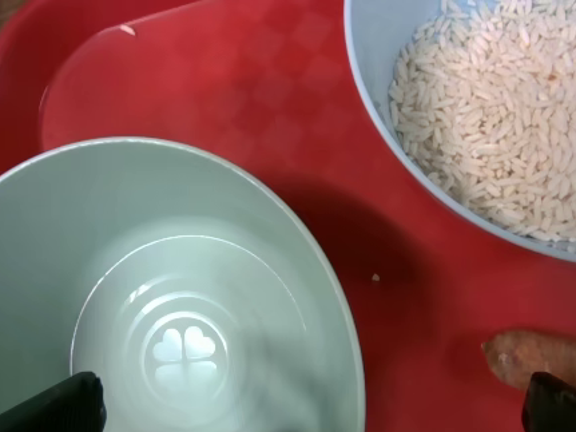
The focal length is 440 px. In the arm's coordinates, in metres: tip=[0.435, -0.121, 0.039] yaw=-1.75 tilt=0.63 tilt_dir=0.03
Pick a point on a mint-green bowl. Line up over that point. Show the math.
Mint-green bowl: at (124, 266)
Where the gripper would land: (330, 374)
Offset right in the picture: about -0.068 m
Offset up in the picture: about 0.032 m
Picture right, in the arm's axes = (cos(yaw), sin(yaw)) = (cos(-1.75), sin(-1.75)) = (-0.178, -0.984)
Picture up, in the arm's axes = (-sin(yaw), cos(yaw)) = (0.984, -0.178)
Move = offset right * picture right + offset up * picture up = -0.068 * (-0.178, -0.984) + 0.032 * (0.984, -0.178) = (0.044, 0.061) m
New position = tip + move = (0.435, -0.121) + (0.044, 0.061) = (0.479, -0.060) m
Length of the move = sqrt(0.044^2 + 0.061^2) = 0.075 m
Lined up already (within 0.02 m)? 0.075 >= 0.02, so no
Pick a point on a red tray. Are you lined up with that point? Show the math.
Red tray: at (226, 80)
Where the gripper would land: (330, 374)
Offset right in the picture: about -0.039 m
Offset up in the picture: about 0.101 m
Picture right, in the arm's axes = (cos(yaw), sin(yaw)) = (cos(-1.75), sin(-1.75)) = (-0.178, -0.984)
Picture up, in the arm's axes = (-sin(yaw), cos(yaw)) = (0.984, -0.178)
Move = offset right * picture right + offset up * picture up = -0.039 * (-0.178, -0.984) + 0.101 * (0.984, -0.178) = (0.106, 0.020) m
New position = tip + move = (0.435, -0.121) + (0.106, 0.020) = (0.541, -0.101) m
Length of the move = sqrt(0.106^2 + 0.020^2) = 0.108 m
Lined up (within 0.02 m)? 0.108 >= 0.02, so no
